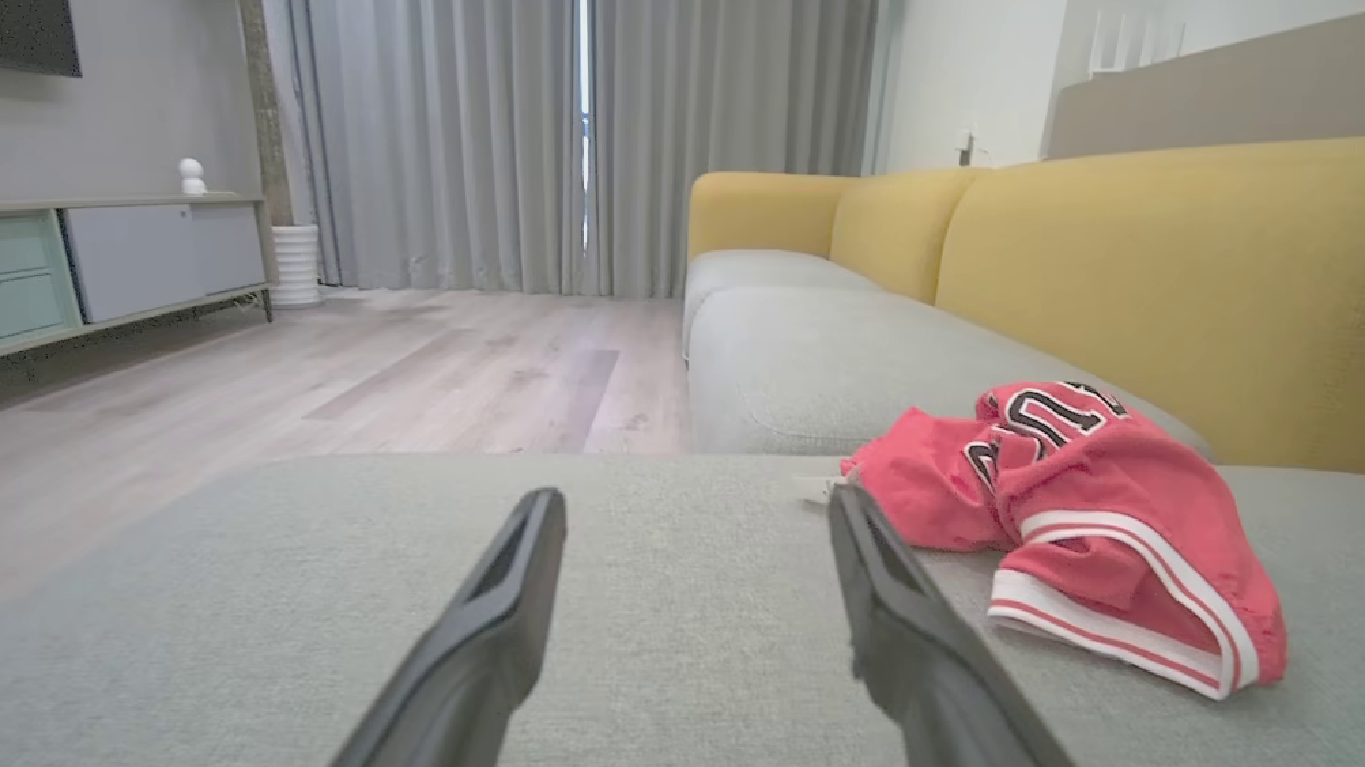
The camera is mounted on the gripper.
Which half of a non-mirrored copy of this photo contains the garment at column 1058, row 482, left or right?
Right.
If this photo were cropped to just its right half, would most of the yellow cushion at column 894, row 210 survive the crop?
Yes.
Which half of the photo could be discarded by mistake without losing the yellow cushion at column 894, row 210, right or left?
Left.
